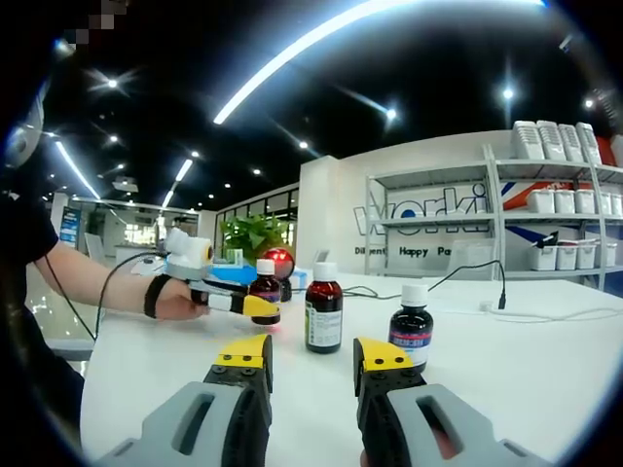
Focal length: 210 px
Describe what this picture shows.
A two-fingered gripper with yellow tips faces small dark bottles with white caps on a white table, while a person on the left holds another yellow-tipped gripper, in a bright room with a plant and shelves behind.

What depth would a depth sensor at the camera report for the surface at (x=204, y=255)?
28.2 cm.

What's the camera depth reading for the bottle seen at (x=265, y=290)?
30.0 cm.

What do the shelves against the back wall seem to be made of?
The shelves seem to be made of metal.

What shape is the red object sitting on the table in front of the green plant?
It is round, like a ball.

